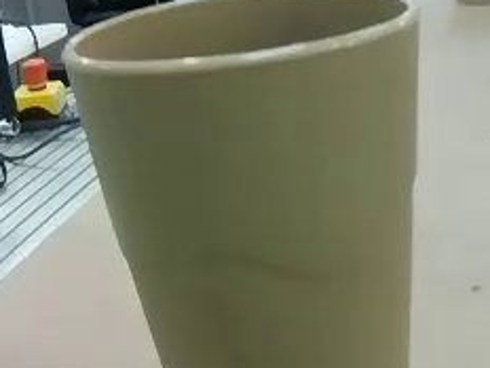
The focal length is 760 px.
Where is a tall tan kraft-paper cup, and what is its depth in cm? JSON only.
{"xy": [248, 121], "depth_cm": 15.0}
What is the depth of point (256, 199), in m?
0.16
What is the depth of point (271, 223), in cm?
16.2
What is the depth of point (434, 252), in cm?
40.1
